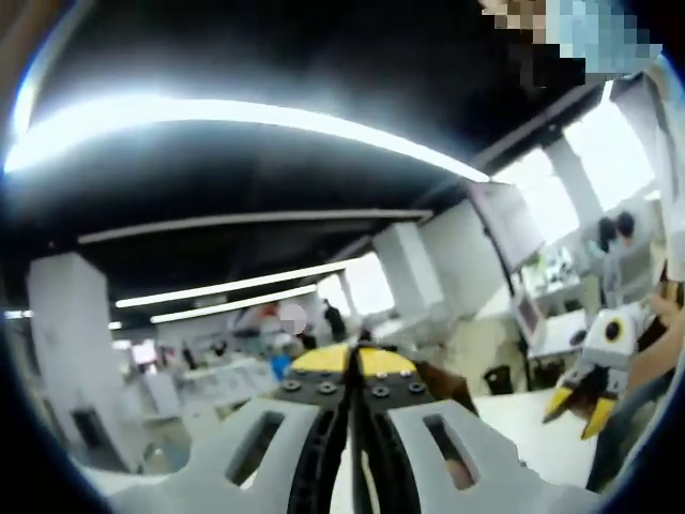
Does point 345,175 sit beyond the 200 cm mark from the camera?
Yes

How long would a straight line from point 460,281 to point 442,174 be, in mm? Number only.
2505

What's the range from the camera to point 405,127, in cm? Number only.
247.2

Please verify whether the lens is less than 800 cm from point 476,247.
Yes

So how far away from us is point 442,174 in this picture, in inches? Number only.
152.3

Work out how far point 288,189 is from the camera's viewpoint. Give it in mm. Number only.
2761

